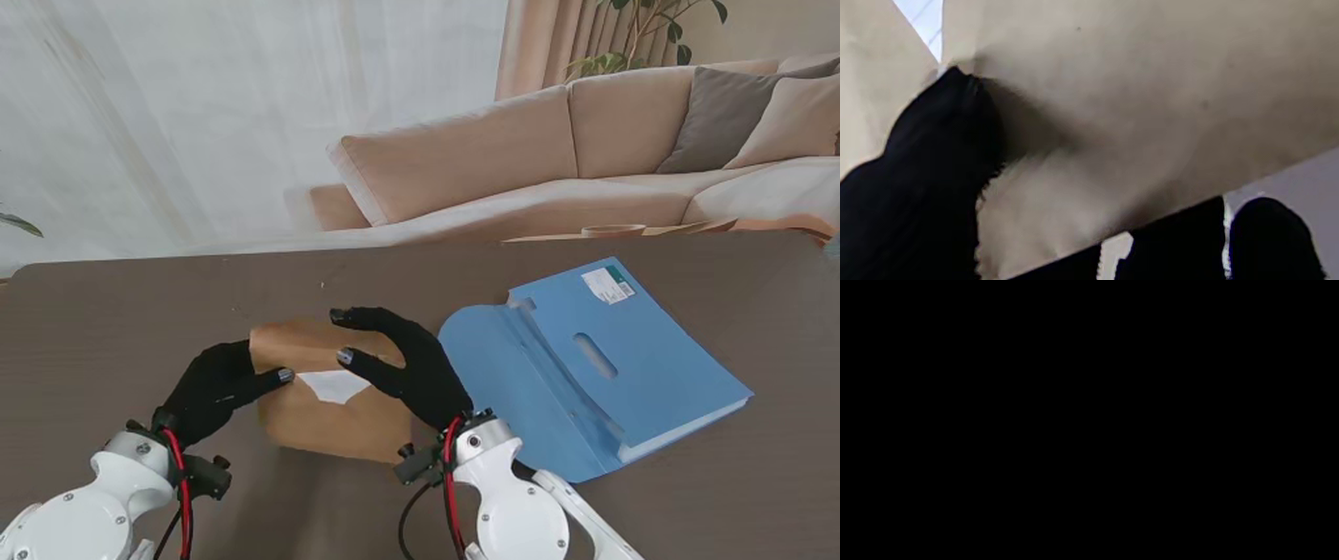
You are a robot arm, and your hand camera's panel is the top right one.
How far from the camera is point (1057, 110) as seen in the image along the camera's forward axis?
12.4cm

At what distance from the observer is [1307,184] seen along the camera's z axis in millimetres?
396

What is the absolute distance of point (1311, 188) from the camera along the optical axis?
39.2 cm

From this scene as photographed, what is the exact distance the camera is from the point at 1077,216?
123 mm

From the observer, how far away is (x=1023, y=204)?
0.406ft

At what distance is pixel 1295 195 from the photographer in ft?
1.369
